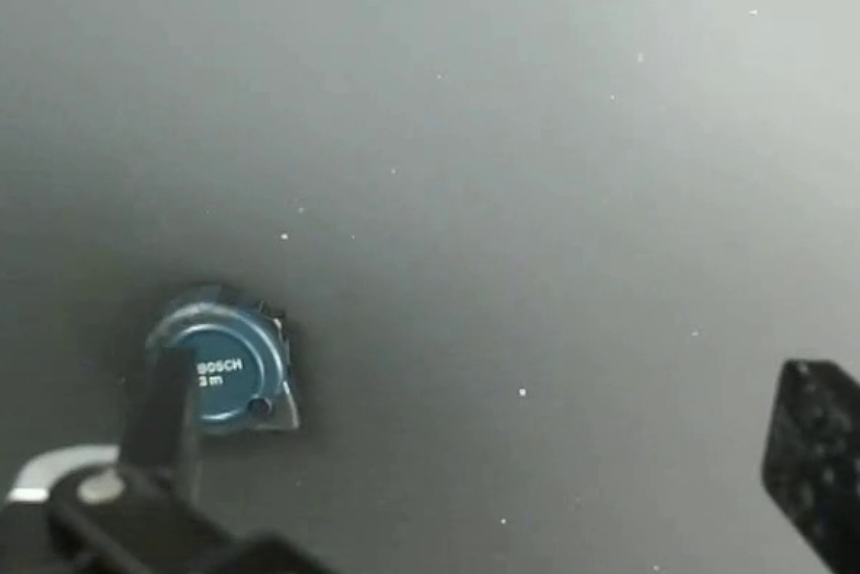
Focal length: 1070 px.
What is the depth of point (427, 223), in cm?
44.5
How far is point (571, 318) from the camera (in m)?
0.45
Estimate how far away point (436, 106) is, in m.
0.44
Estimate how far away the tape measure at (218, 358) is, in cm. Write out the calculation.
Actual span ~ 6.0 cm
Edge pixels: (211, 287), (227, 433)
Apparent span = sqrt((227 - 211)**2 + (433 - 287)**2) = 147 px
Distance from the camera = focal length * actual span / apparent span = 1070 * 6.0 / 147 = 43.7 cm
